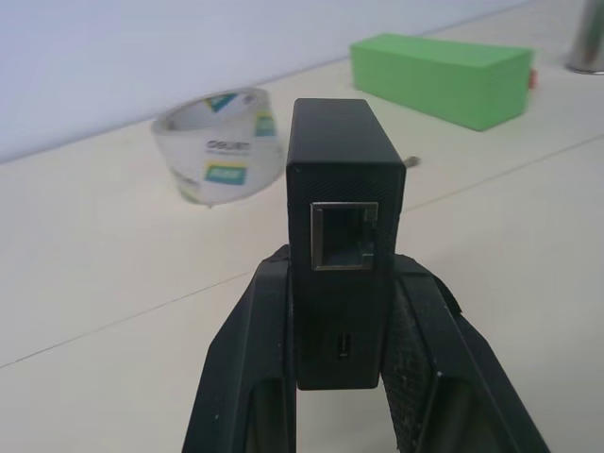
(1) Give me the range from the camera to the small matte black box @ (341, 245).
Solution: 0.072 m or so.
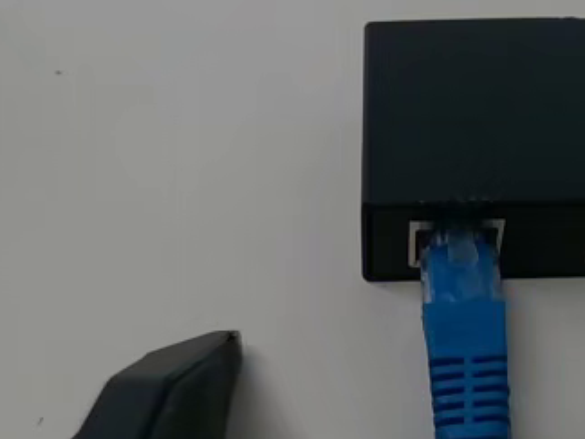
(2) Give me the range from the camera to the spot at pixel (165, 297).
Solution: 0.111 m or so.
